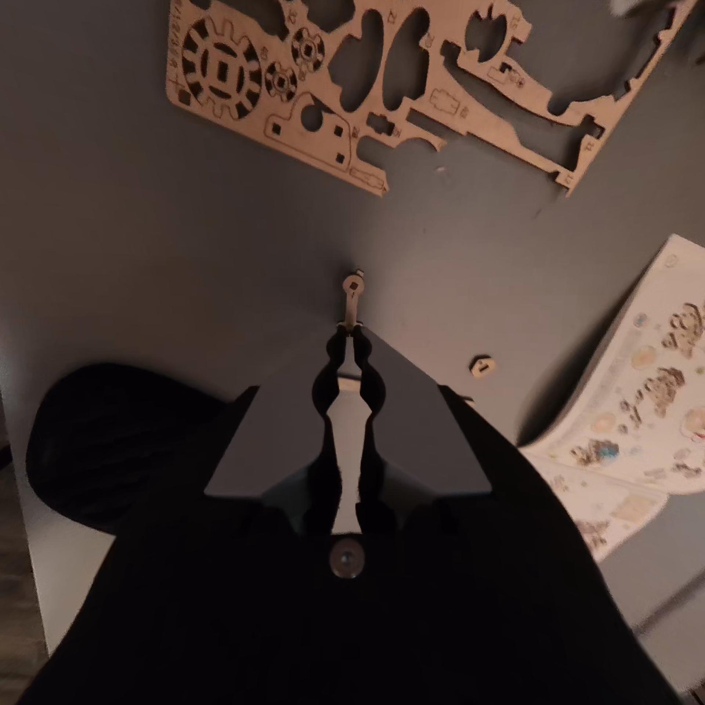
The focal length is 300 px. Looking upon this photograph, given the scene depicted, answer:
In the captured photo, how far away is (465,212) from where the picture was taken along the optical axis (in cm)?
14.8

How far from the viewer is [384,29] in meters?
0.113

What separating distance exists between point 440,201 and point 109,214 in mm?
160

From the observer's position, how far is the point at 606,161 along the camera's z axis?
141 millimetres

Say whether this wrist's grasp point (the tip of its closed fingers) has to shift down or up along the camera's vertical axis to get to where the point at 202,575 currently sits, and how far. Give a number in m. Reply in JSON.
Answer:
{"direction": "down", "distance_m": 0.050}

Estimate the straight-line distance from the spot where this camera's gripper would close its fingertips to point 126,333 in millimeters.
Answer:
127

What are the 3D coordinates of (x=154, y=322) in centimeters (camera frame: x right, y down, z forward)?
(-11.0, -1.7, 16.5)

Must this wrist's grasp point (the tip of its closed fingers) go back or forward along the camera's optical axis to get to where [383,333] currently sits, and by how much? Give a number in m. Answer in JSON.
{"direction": "forward", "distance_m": 0.019}

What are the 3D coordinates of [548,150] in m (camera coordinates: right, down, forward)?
(0.092, -0.094, 0.138)

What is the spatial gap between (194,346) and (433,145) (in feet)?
0.527

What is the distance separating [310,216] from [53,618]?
1.372ft

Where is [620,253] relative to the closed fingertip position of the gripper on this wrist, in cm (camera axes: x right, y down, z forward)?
(14.5, -4.0, 0.6)

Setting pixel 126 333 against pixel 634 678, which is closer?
pixel 634 678

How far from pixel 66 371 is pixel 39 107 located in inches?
5.13

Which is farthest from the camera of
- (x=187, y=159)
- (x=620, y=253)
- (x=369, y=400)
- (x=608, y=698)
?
(x=620, y=253)

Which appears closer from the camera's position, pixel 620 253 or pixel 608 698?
pixel 608 698

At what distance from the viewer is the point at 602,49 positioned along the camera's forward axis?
123 millimetres

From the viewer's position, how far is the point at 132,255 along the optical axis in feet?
0.494

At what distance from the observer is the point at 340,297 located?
0.535ft

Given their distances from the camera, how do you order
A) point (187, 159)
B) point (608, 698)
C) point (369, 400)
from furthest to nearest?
point (187, 159)
point (369, 400)
point (608, 698)

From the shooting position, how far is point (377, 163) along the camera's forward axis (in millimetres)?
138

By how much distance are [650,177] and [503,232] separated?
0.236ft

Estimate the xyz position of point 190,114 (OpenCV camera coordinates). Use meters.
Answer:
(-0.070, -0.103, 0.128)

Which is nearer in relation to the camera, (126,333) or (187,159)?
(187,159)

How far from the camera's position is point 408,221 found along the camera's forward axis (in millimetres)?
149

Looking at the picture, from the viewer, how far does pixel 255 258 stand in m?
0.153

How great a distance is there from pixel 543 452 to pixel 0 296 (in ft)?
1.101
